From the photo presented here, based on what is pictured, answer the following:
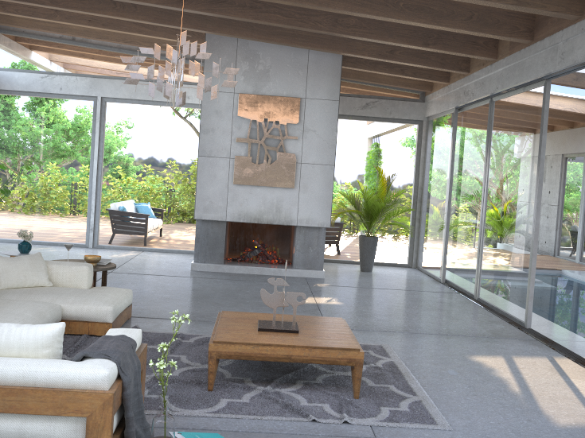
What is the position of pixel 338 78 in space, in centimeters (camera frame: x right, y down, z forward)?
(69, -210, 1049)

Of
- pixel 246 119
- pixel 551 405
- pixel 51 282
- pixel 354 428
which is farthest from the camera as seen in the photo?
pixel 246 119

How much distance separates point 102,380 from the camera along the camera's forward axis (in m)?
3.33

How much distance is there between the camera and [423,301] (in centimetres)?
913

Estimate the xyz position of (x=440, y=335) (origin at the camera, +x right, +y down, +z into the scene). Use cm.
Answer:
(148, 117, 708)

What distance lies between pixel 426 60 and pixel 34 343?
773 centimetres

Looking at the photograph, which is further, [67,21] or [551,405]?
[67,21]

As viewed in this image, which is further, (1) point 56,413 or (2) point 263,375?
(2) point 263,375

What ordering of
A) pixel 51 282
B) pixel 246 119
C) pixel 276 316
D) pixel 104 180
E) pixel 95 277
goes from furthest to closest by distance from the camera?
pixel 104 180 → pixel 246 119 → pixel 95 277 → pixel 51 282 → pixel 276 316

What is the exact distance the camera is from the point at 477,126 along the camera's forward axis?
32.7 ft

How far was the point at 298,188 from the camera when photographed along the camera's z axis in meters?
10.6

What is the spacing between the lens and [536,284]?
12.1 metres

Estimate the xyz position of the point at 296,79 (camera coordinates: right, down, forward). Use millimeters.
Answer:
(60, -2072, 10461)

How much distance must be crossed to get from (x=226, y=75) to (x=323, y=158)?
1.90m

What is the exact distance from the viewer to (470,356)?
248 inches

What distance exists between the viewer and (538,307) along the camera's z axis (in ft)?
31.8

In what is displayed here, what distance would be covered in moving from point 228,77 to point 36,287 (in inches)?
115

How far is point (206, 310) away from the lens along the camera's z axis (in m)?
7.58

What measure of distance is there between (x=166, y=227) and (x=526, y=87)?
6.91 metres

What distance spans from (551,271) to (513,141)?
21.5 feet

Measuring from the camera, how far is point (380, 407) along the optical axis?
15.3ft

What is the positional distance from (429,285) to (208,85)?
6.56m

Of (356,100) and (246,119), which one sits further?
(356,100)
